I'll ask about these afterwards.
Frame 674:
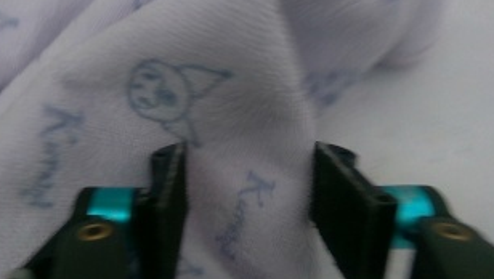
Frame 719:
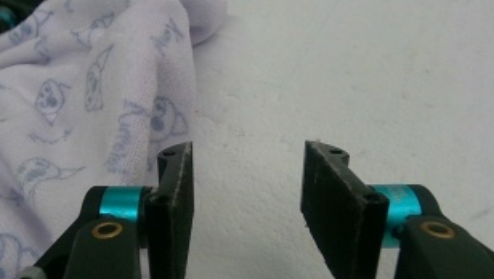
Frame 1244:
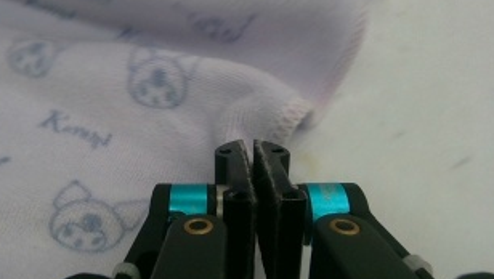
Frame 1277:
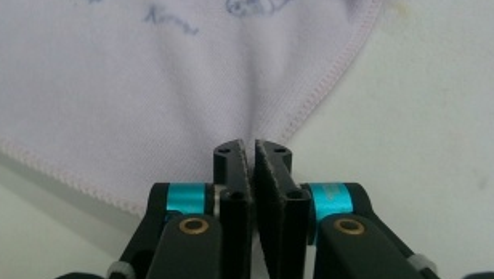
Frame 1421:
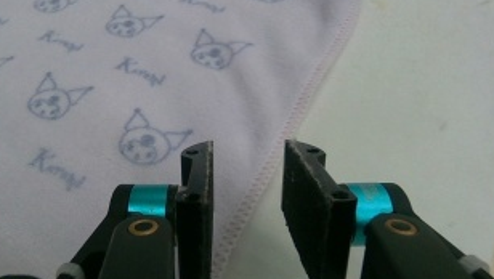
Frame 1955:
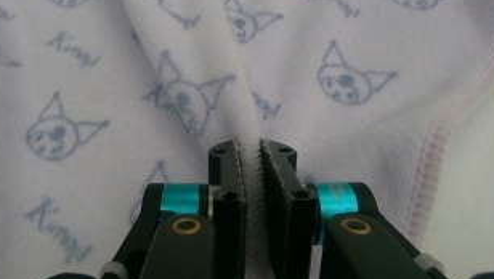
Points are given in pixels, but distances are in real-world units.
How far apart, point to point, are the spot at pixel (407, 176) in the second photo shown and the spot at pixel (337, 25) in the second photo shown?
About 4.3 in apart.

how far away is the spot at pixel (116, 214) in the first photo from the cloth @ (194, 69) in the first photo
That's roughly 1.7 in.

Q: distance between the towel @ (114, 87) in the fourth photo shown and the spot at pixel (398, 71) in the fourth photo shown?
Somewhere around 4.4 in.

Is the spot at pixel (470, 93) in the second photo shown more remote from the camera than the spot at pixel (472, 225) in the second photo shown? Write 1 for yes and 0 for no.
1

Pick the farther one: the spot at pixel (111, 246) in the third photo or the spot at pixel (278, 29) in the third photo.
The more distant is the spot at pixel (278, 29) in the third photo.

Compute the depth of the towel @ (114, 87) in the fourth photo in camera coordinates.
5.2 in from the camera.

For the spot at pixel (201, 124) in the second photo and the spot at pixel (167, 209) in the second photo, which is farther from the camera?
Looks like the spot at pixel (201, 124) in the second photo.

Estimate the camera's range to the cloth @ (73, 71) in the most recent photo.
Its depth is about 6.3 in.

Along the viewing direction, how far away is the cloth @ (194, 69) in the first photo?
Close to 3.6 in.

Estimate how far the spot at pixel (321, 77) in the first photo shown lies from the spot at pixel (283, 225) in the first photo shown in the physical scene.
Straight line: 2.0 in.

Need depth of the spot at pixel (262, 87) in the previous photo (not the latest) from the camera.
Around 6.4 in.

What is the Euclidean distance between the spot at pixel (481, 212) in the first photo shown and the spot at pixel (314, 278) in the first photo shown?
Best guess: 2.5 in.

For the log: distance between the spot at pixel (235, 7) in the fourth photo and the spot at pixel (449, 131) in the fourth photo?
Best guess: 3.9 in.

